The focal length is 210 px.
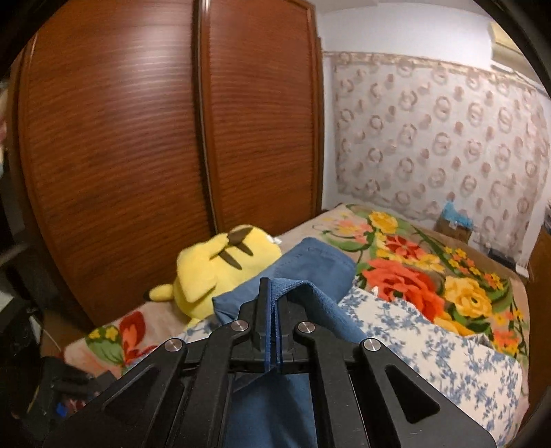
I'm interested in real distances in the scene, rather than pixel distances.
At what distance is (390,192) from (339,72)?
1300 mm

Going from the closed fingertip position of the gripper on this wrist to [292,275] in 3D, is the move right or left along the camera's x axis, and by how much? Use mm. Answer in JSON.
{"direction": "right", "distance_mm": 44}

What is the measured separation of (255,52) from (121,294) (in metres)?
1.152

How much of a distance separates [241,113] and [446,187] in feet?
5.747

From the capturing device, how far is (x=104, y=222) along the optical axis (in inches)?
22.42

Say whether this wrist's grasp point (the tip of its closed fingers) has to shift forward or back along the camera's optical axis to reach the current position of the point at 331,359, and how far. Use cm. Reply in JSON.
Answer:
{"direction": "back", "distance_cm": 6.8}

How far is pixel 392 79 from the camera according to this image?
1300mm

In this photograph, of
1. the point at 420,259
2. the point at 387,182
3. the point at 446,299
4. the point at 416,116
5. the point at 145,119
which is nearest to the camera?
the point at 145,119

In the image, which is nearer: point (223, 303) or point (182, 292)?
point (223, 303)

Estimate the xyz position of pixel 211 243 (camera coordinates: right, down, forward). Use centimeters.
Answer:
(-18.4, 4.8, 65.5)

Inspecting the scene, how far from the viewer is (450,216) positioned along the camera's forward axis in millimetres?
1317

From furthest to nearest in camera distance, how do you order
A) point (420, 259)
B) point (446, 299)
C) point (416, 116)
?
point (416, 116) > point (420, 259) > point (446, 299)

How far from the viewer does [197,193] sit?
0.808m

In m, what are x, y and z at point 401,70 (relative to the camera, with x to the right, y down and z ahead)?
(1.152, -1.374, 1.194)

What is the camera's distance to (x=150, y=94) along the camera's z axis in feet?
1.737

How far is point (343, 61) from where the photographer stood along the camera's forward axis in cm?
152.1

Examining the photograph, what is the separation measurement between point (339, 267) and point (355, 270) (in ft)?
0.151

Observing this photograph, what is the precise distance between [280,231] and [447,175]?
1545mm

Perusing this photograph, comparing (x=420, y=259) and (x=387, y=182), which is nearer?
(x=420, y=259)

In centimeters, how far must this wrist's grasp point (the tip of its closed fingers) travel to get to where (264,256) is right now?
55.2

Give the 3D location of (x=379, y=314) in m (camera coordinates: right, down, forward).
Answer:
(0.214, 0.166, 0.348)

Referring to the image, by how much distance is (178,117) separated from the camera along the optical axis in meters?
0.636

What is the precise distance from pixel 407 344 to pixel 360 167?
1.952 m

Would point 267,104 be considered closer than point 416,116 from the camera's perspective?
Yes

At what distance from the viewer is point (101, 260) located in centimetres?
58.8

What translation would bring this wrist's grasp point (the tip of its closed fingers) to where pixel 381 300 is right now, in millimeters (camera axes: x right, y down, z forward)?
(229, 112, 246)

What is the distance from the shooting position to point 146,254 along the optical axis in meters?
0.724
